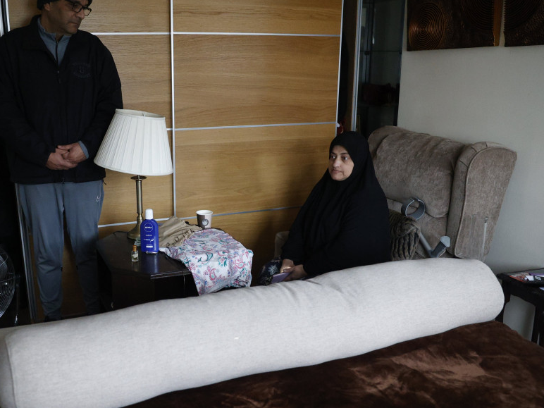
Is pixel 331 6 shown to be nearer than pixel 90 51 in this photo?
No

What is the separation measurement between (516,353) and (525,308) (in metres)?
1.45

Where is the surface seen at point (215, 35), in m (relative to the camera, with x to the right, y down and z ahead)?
(-0.31, -0.91, 2.83)

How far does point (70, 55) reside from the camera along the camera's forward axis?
94.4 inches

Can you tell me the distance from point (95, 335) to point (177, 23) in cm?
205

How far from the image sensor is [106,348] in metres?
1.05

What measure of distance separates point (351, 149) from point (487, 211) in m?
0.77

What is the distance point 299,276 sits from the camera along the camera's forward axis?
98.4 inches

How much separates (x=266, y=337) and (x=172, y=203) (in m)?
1.85

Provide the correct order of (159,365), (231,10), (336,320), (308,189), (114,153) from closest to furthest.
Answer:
(159,365), (336,320), (114,153), (231,10), (308,189)

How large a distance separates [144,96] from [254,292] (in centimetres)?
175

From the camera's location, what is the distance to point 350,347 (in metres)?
1.29

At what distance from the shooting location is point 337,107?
3.32 meters

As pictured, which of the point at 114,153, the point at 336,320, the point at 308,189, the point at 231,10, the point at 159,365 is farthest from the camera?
the point at 308,189

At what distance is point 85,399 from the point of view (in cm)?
102

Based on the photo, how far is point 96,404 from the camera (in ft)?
3.39

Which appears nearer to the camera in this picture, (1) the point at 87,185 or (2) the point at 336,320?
(2) the point at 336,320

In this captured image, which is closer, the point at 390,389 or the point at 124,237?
the point at 390,389

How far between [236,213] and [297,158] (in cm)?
51

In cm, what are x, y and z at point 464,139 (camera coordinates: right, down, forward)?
(107, -36, 301)

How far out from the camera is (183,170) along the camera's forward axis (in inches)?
115

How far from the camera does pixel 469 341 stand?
55.6 inches

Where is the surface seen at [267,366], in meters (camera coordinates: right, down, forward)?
(-0.01, 0.37, 1.21)
